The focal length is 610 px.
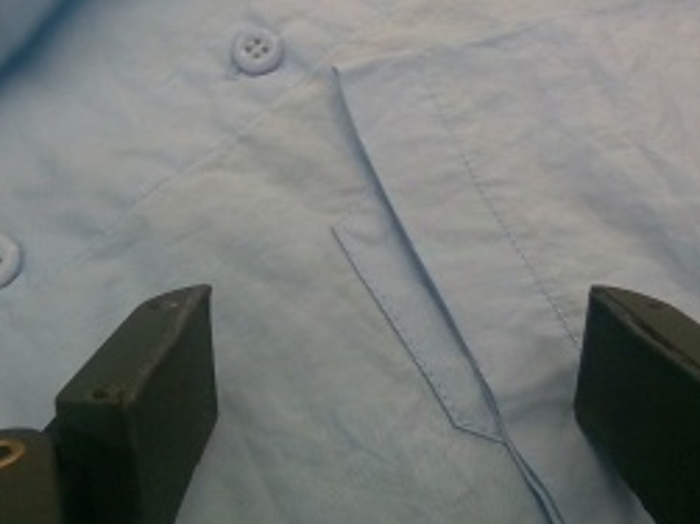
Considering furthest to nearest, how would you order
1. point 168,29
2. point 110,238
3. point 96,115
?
point 168,29
point 96,115
point 110,238

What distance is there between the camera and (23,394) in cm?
10.8

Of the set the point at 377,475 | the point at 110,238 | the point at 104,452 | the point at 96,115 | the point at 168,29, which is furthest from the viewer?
the point at 168,29

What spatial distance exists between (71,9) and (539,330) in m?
0.15

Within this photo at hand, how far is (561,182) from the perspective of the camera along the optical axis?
130mm

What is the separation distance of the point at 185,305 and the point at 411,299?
0.173 ft

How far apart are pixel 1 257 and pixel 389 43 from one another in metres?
0.11

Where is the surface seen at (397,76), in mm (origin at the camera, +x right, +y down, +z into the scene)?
(12, -46, 152)

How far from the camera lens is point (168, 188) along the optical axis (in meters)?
0.13

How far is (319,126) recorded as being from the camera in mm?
142

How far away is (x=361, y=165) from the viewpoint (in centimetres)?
13.4

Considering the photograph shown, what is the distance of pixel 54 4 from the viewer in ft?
0.54

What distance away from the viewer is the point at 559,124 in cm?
14.1

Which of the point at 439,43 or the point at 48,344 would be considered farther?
the point at 439,43

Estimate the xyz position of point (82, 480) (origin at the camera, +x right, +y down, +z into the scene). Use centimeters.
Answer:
(-3.1, 2.5, 6.9)

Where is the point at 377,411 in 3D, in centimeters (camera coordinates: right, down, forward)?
(0.5, 2.8, 11.1)

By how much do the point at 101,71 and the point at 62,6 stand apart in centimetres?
2.8

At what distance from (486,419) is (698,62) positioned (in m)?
0.12

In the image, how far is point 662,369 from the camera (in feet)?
0.26

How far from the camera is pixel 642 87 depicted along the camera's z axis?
0.503 feet

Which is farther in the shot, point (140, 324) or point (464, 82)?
point (464, 82)

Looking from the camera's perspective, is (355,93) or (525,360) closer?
(525,360)

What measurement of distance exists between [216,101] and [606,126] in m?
0.09
